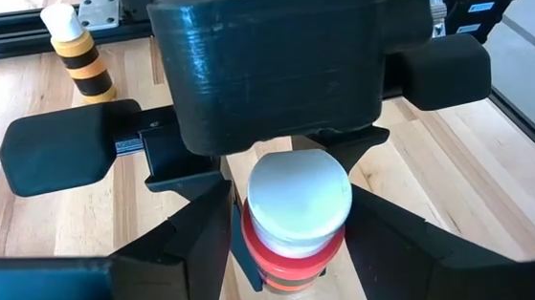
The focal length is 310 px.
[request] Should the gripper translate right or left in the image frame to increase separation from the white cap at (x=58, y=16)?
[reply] right
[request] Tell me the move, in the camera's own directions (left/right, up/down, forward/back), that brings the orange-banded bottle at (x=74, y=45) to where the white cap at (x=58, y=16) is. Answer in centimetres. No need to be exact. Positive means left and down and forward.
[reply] (0, -2, -2)
